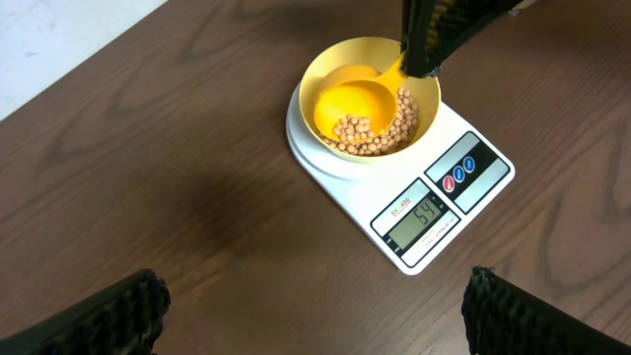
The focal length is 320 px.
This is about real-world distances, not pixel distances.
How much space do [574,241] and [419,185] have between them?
0.150 metres

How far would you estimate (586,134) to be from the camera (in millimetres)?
328

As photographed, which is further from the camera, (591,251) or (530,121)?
(530,121)

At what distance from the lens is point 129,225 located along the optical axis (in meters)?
0.339

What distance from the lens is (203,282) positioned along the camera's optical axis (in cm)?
31.1

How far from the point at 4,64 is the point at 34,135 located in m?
0.083

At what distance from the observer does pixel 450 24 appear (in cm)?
19.9

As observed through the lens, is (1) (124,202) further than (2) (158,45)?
No

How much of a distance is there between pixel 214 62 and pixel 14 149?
266 millimetres

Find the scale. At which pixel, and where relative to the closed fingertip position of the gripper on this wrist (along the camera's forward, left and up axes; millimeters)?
(449, 124), offset (227, -133, 88)

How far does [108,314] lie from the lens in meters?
0.072

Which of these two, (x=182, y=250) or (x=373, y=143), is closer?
(x=373, y=143)

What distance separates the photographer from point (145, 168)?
36.1 cm

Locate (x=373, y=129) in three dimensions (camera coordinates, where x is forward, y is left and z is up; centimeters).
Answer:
(26.2, -4.5, 4.0)

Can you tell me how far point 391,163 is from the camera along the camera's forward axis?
0.306m

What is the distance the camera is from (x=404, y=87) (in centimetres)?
31.0

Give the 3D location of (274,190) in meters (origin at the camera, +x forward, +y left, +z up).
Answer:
(0.337, 0.046, -0.013)

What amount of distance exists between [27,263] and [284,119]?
31.3 centimetres
